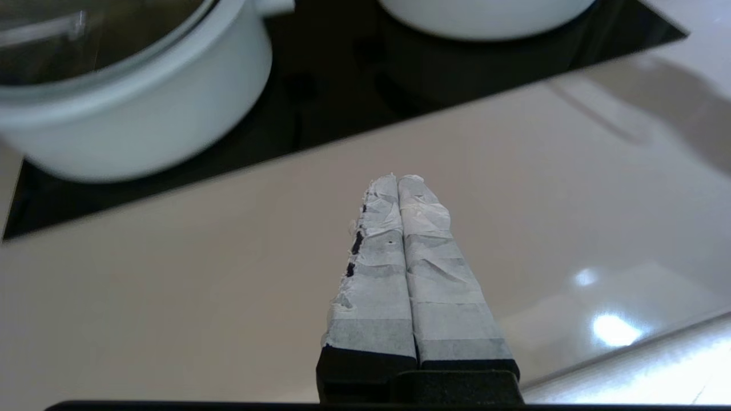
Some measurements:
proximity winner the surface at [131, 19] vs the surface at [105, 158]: The surface at [105, 158]
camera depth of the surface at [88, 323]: 0.327 meters
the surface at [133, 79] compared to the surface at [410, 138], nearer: The surface at [133, 79]
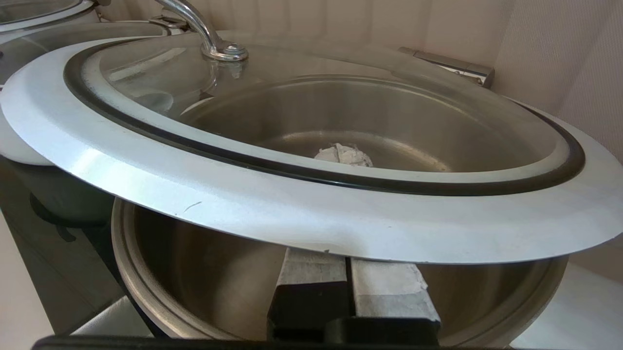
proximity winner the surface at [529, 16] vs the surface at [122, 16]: The surface at [529, 16]
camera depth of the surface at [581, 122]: 0.288 meters
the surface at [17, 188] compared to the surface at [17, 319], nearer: The surface at [17, 319]
